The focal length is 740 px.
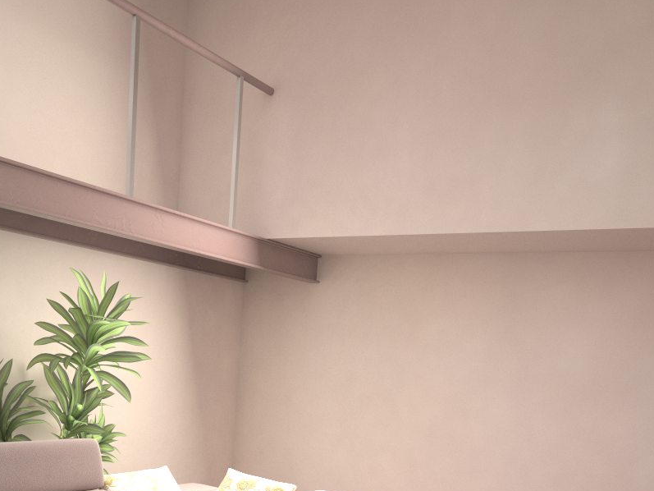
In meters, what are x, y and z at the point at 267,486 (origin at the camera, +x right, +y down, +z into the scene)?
(-0.33, 1.29, 3.93)

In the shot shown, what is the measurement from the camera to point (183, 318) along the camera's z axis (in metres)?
5.60

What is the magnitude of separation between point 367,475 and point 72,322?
2396 millimetres

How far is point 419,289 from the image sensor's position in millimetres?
5350

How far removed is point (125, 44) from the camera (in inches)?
215

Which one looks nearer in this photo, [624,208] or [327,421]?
[624,208]

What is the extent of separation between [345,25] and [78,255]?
7.19 ft

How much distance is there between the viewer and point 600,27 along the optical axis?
14.2ft

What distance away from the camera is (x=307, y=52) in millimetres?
5338

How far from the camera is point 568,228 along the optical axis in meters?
4.19

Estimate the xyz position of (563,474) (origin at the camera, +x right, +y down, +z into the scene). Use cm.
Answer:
(152, 142, 456)

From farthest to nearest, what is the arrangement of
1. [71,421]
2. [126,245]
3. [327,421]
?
[327,421] > [126,245] > [71,421]

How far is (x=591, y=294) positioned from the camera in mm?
4714

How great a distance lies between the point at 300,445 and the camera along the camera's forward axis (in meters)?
5.66

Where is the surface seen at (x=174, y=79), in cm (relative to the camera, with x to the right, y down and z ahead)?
(-108, -112, 582)

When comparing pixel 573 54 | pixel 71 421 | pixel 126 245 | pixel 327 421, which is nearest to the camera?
pixel 71 421

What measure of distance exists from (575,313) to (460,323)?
768 millimetres

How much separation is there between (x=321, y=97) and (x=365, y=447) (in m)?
2.38

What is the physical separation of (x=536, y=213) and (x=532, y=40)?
0.92m

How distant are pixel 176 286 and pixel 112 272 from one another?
0.60 meters

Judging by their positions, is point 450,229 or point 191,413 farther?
point 191,413

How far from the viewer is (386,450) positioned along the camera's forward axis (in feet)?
17.2
